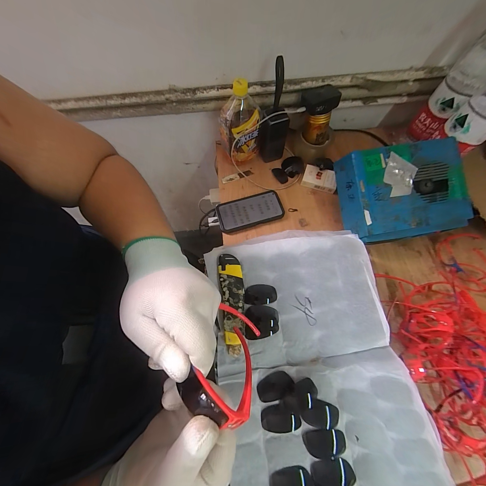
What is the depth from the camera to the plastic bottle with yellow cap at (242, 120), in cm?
52.4
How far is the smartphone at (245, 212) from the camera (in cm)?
54.7
